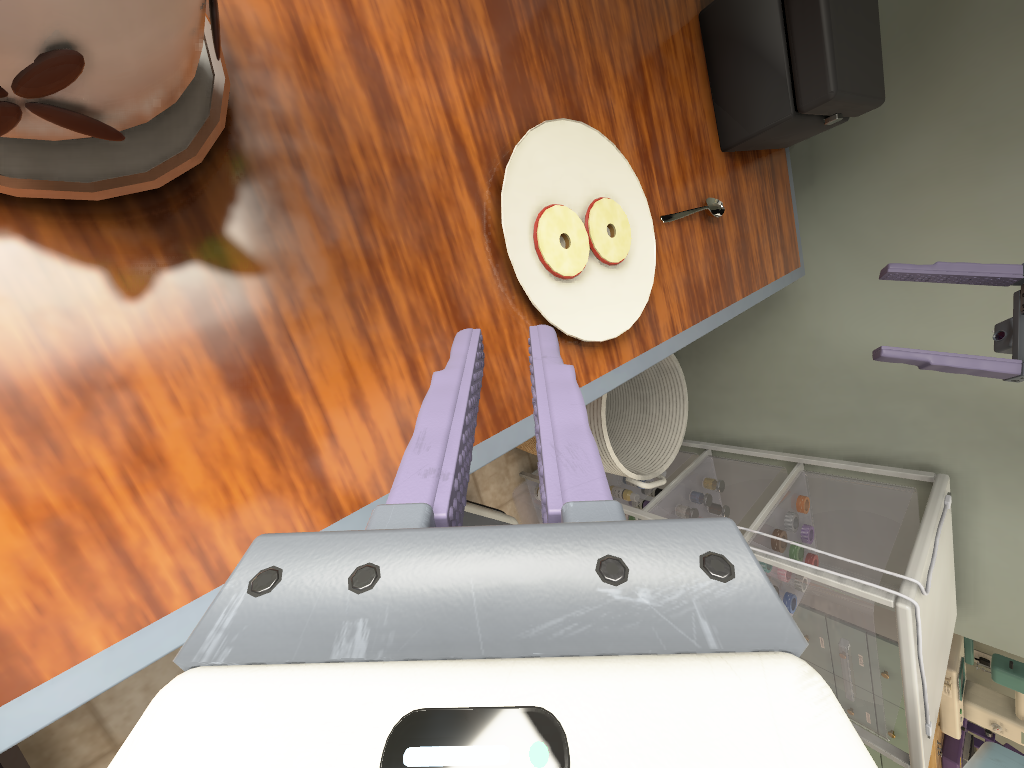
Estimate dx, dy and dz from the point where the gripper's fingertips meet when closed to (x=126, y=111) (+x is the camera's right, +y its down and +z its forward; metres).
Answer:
(-0.140, -0.083, -0.030)

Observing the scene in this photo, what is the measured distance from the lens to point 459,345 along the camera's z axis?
148 millimetres

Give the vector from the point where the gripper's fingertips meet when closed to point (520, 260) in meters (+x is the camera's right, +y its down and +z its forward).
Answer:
(0.009, -0.083, 0.136)

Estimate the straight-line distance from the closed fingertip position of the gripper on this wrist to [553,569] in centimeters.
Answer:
12.1

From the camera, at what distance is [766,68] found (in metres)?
0.45

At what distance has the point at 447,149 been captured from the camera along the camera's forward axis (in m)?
0.28

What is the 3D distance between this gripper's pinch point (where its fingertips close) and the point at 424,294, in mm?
127

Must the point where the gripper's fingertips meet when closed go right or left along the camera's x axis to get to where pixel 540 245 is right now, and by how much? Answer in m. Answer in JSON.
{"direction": "right", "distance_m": 0.027}

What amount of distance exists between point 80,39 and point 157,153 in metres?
0.09

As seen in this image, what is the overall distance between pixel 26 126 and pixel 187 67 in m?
0.06

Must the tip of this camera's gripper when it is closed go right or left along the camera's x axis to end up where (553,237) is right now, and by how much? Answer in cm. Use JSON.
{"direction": "right", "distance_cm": 3.9}

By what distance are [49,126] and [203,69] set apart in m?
0.09

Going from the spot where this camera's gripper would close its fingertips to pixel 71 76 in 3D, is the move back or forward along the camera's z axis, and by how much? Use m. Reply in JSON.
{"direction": "back", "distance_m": 0.059}

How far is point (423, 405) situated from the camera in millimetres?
113

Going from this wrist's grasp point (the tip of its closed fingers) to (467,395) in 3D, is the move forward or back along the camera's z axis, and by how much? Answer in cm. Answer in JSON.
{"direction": "back", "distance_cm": 5.0}

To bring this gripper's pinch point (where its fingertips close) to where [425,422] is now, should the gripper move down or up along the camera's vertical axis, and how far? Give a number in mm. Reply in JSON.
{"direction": "down", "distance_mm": 29}

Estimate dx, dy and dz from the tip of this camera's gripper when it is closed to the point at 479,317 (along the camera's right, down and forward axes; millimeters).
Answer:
(-23, -35, 128)

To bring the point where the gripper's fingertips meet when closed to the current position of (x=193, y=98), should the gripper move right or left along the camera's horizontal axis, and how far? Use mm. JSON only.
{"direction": "left", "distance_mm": 154}

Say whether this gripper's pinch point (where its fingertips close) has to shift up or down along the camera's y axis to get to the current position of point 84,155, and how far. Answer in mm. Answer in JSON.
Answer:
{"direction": "up", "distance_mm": 82}

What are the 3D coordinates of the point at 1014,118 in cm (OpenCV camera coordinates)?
(74.9, -39.6, 55.5)
